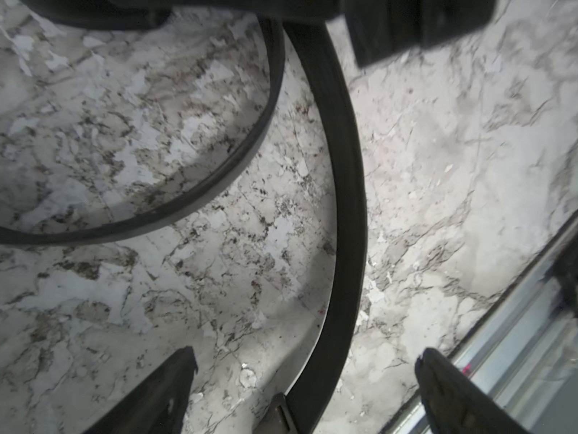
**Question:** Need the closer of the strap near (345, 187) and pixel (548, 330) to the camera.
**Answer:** Between the strap near (345, 187) and pixel (548, 330), the lens is nearest to the strap near (345, 187).

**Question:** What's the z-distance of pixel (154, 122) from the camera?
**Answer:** From the lens, pixel (154, 122) is about 6 inches away.

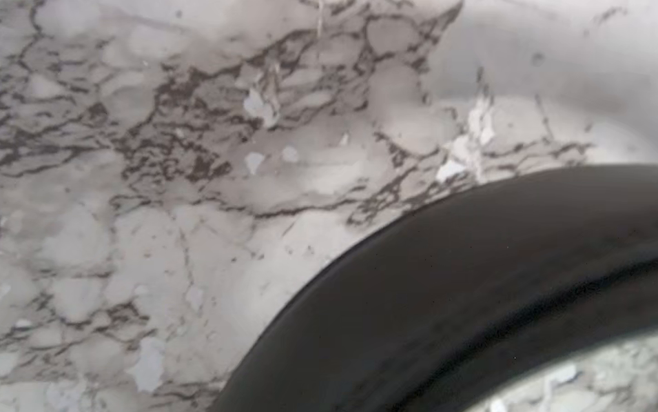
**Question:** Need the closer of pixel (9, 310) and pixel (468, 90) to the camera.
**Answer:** Between pixel (9, 310) and pixel (468, 90), the lens is nearest to pixel (9, 310).

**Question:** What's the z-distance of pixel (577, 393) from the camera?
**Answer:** From the lens, pixel (577, 393) is about 5 inches away.

